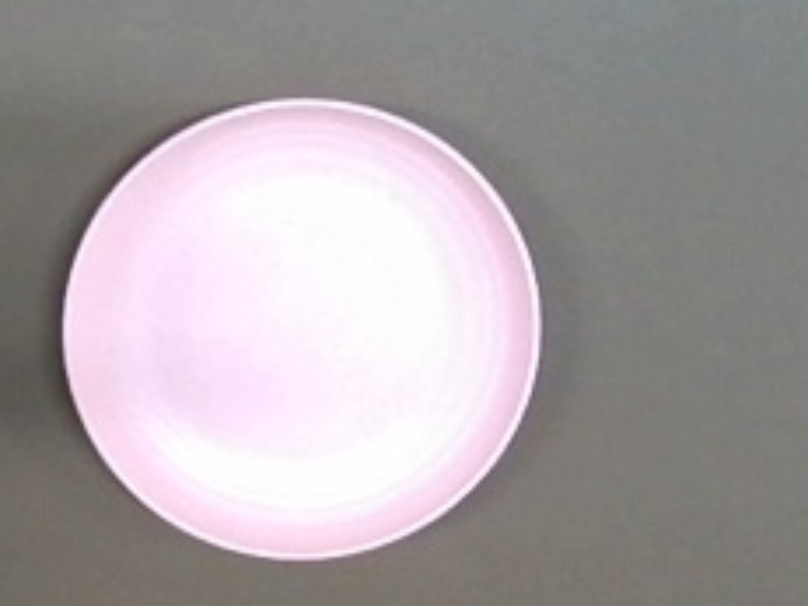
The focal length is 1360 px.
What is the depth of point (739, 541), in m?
0.600
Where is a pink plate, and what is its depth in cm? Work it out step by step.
Position in the image: (302, 295)
Edges: (137, 494), (466, 165)
Size in the image = sqrt((466 - 137)**2 + (494 - 165)**2) = 465 px
Real size ~ 19.2 cm
Distance = focal length * real size / size in the image = 1360 * 19.2 / 465 = 56.2 cm
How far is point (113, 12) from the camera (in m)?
0.536
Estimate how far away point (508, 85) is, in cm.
54.3
